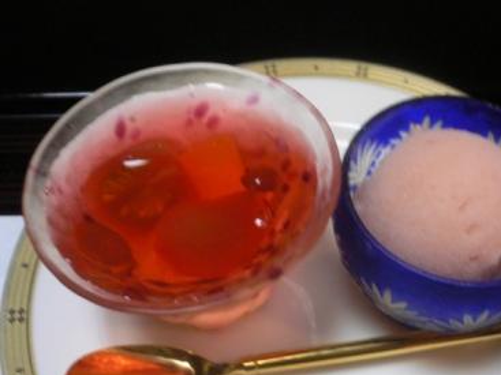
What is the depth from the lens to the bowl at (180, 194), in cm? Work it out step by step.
Opposite edges: (22, 194), (337, 194)
True size across the view ≈ 10.8 cm
Size in pixels = 337 − 22 = 315 px
Focal length ≈ 620 px
Depth = focal length × true size ÷ size in pixels = 620 × 10.8 ÷ 315 = 21.3 cm
